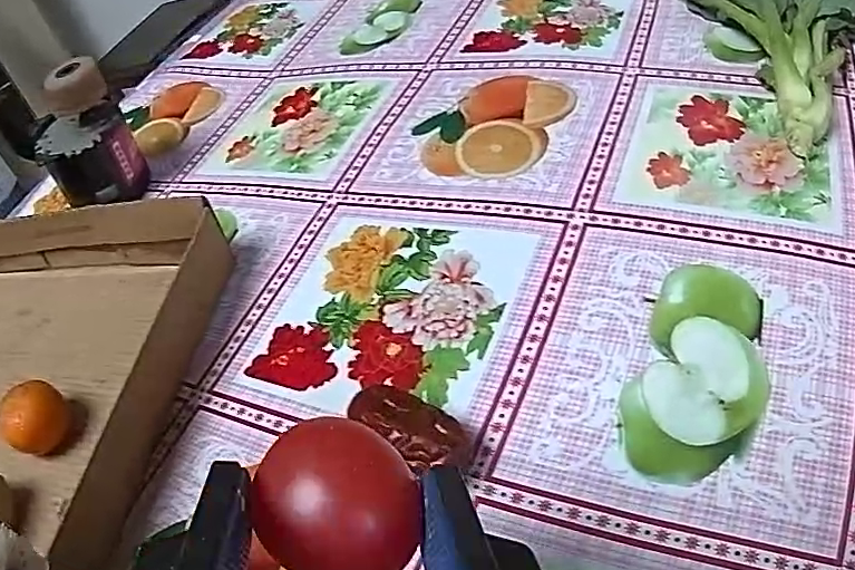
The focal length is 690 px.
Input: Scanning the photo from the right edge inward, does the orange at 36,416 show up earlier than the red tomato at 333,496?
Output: No.
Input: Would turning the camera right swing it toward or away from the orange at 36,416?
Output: Away from.
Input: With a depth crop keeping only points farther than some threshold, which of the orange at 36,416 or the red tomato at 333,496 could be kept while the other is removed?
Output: The orange.
